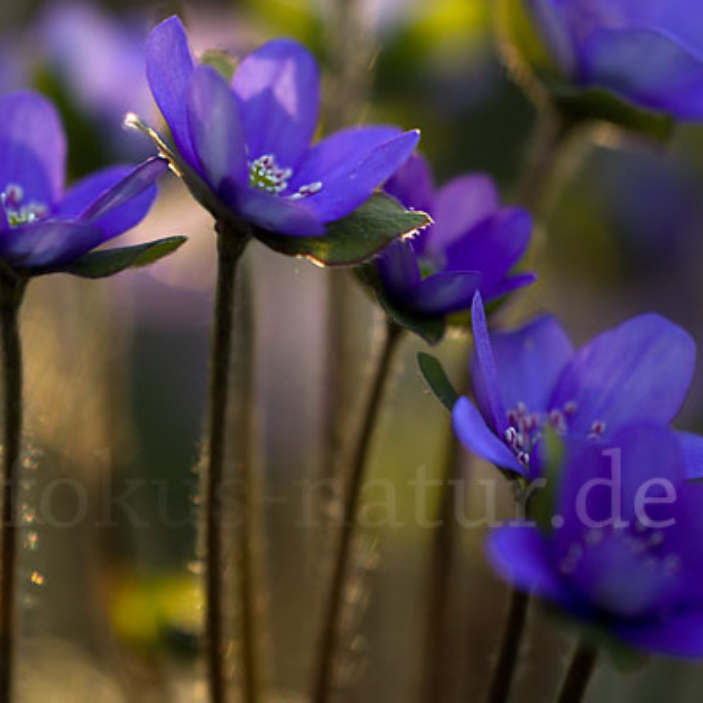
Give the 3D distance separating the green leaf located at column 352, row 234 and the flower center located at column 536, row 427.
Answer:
2.5 cm.
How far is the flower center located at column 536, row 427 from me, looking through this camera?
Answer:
15.5 cm.
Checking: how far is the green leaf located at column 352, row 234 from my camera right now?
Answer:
14.5 cm.
